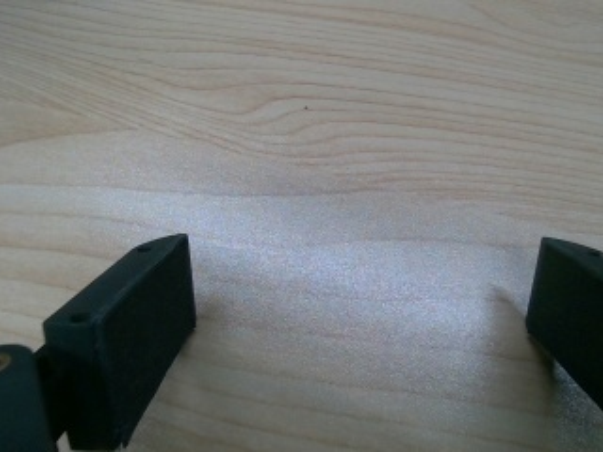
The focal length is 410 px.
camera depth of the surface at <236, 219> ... 141 millimetres
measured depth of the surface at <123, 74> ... 178 millimetres
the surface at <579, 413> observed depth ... 106 millimetres
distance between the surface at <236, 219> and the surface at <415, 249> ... 61 millimetres
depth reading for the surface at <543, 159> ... 145 millimetres
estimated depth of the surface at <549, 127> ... 152 millimetres
